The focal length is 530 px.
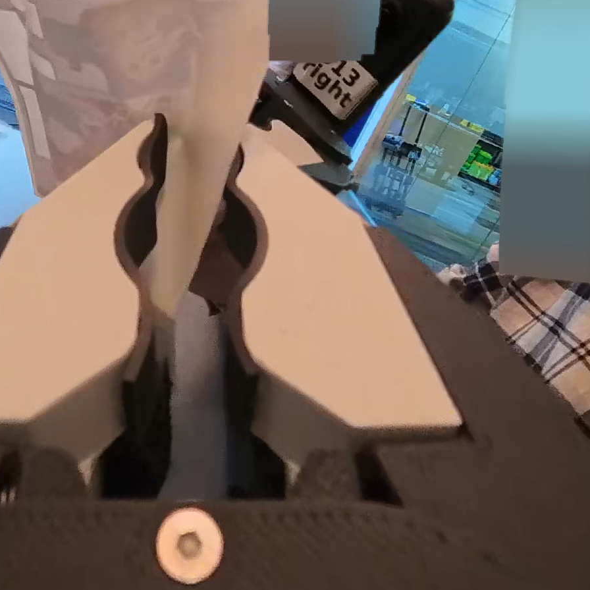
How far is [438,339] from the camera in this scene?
8.2cm

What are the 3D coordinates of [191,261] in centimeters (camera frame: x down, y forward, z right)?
(-1.0, 13.5, -2.7)

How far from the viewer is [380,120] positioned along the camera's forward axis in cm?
433.0

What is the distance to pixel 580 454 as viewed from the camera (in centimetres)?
7.3

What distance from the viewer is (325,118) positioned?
0.907ft

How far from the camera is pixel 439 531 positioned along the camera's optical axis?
0.06 metres

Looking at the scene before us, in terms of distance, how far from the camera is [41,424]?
6.4cm

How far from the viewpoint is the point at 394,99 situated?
14.108 feet

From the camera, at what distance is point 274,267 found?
0.09 meters

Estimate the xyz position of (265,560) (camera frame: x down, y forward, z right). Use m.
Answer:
(0.023, 0.055, -0.004)

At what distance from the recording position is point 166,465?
12.41 inches
